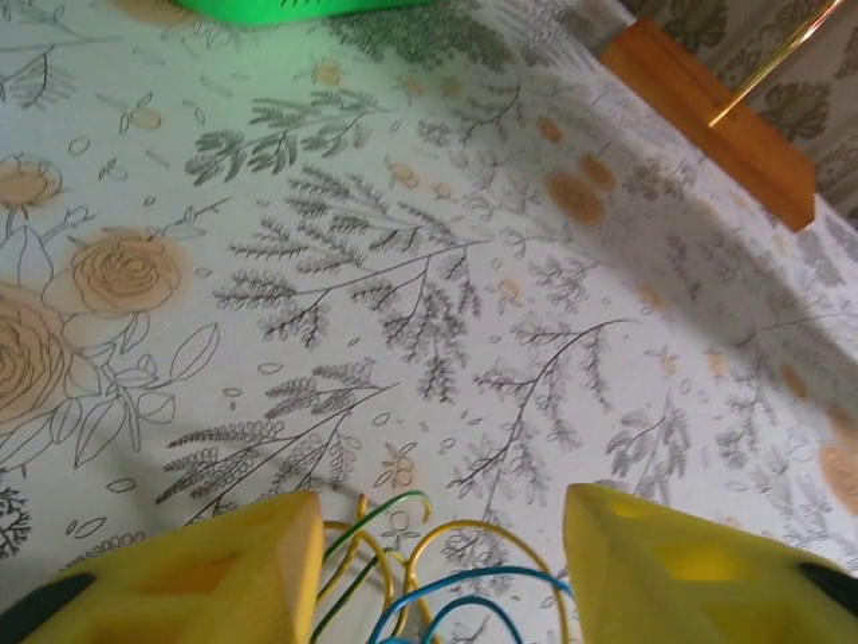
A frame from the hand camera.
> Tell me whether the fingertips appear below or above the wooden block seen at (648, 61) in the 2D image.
below
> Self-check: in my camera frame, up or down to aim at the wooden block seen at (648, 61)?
up
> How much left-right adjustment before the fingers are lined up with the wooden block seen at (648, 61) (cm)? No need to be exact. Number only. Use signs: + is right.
17
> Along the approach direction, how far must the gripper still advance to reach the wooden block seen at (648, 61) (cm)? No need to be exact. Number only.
40
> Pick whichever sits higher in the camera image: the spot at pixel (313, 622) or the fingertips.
the fingertips
